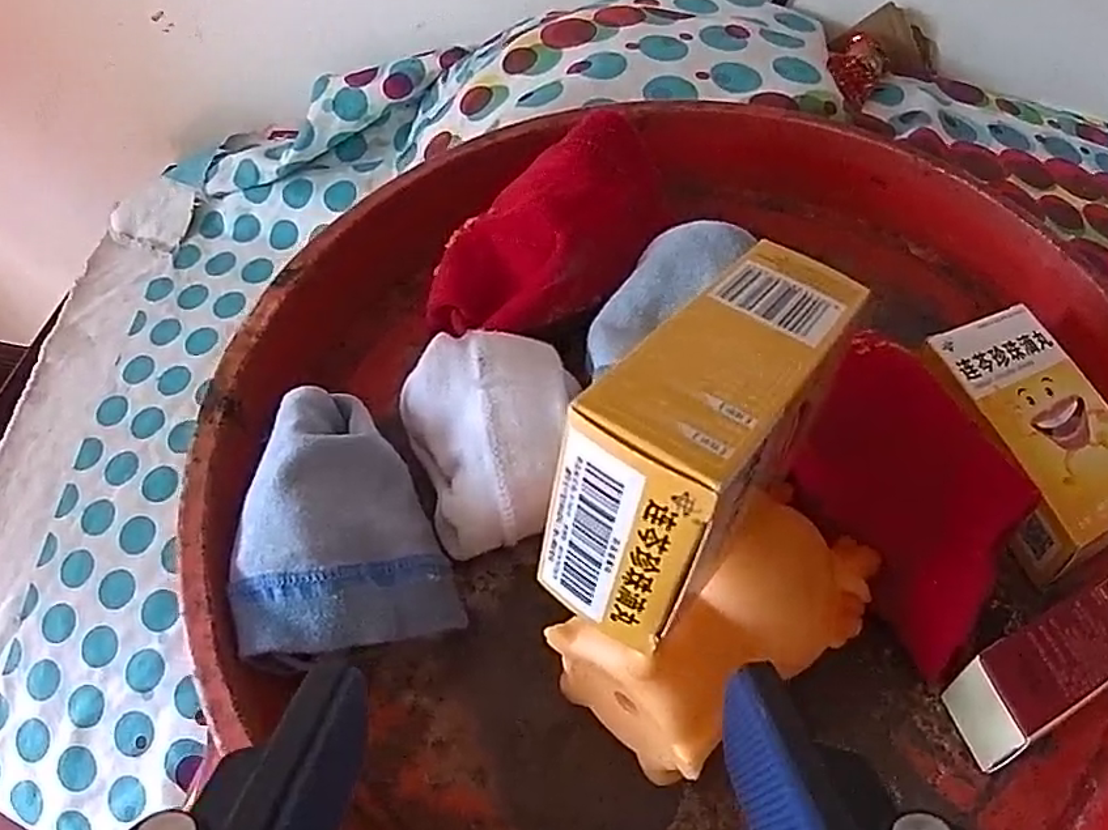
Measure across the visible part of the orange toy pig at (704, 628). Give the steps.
Actual size ≈ 7.2 cm
Edge pixels: (600, 722), (817, 527)
Apparent size = √((817 - 600)² + (722 - 527)²) = 292 px
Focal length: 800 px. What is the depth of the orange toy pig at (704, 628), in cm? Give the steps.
Depth = focal length · actual size / apparent size = 800 · 7.2 / 292 = 19.7 cm
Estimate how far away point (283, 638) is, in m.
0.188
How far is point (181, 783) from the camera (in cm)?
33.6
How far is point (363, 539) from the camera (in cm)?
20.0
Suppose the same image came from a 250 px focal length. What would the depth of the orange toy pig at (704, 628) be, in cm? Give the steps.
Depth = focal length · actual size / apparent size = 250 · 7.2 / 292 = 6.2 cm
